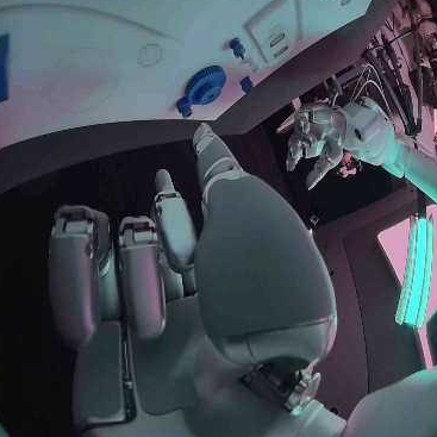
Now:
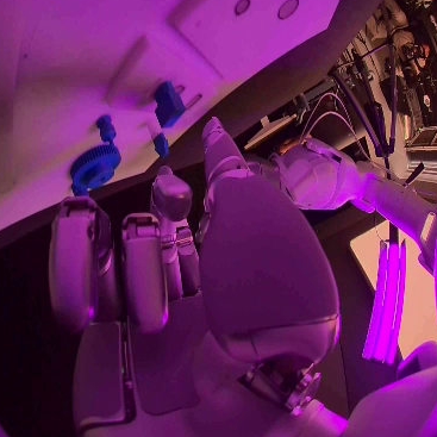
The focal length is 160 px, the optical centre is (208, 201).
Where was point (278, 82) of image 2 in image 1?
[326, 55]
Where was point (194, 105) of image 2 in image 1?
[280, 55]
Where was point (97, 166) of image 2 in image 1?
[213, 80]
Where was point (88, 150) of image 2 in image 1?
[209, 65]
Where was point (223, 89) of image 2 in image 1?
[296, 49]
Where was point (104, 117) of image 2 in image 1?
[237, 38]
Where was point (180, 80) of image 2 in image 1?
[285, 30]
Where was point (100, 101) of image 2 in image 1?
[243, 24]
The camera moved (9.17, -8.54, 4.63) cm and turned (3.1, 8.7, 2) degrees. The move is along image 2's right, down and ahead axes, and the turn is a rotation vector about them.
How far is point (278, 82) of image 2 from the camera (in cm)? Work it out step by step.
In image 1: (326, 55)
Lens distortion: too large to triangulate
Depth by eye ≈ 27.6 cm
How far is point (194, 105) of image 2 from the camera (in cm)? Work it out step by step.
In image 1: (280, 55)
Lens distortion: too large to triangulate
Depth by eye ≈ 17.7 cm
